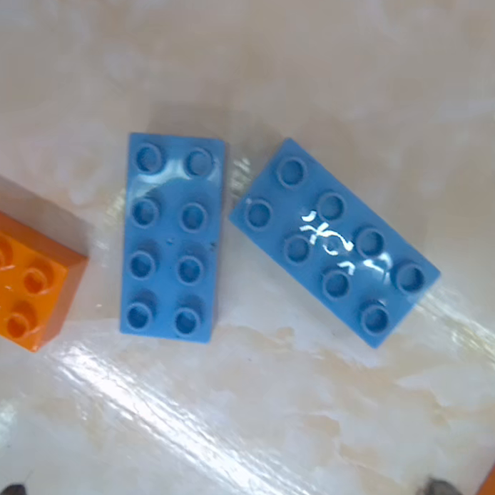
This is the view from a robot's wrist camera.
1. Judging by the image, how wide do you think the blue lego brick at x=300, y=214 is?
3.1 cm.
2. how long the blue lego brick at x=300, y=214 is?
6.3 cm.
3. Where along the depth axis is the blue lego brick at x=300, y=214, counting from the camera?
15.4 cm.
